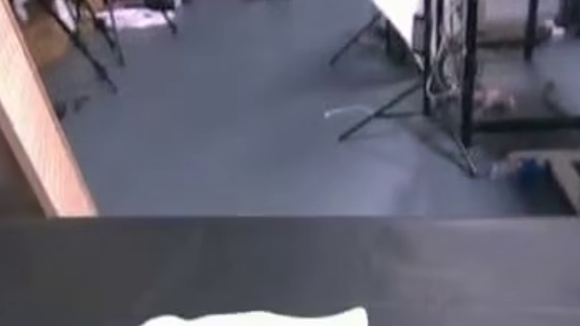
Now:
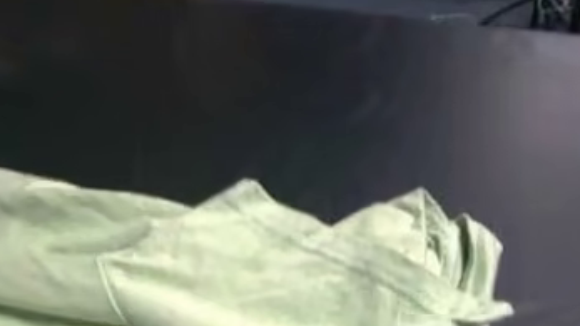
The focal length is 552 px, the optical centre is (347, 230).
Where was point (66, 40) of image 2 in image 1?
out of view
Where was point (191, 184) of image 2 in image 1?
out of view
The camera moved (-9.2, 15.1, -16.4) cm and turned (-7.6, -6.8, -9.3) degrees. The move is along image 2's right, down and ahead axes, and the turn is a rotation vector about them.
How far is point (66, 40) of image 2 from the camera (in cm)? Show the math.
Same point in image 1: out of view, so can't triangulate
Depth by eye ≈ 55.3 cm
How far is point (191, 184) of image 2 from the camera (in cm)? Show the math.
Same point in image 1: out of view, so can't triangulate
Depth by eye ≈ 37.4 cm
